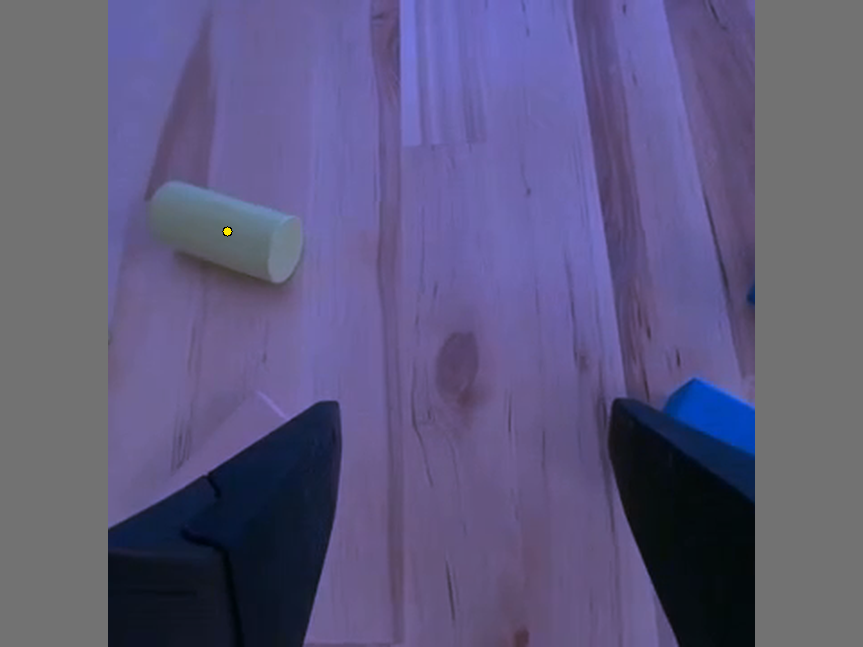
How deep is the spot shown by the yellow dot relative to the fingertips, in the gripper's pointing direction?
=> ~0.143 m
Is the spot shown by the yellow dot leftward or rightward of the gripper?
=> Left
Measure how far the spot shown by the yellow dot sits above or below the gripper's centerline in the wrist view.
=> Up 0.008 m
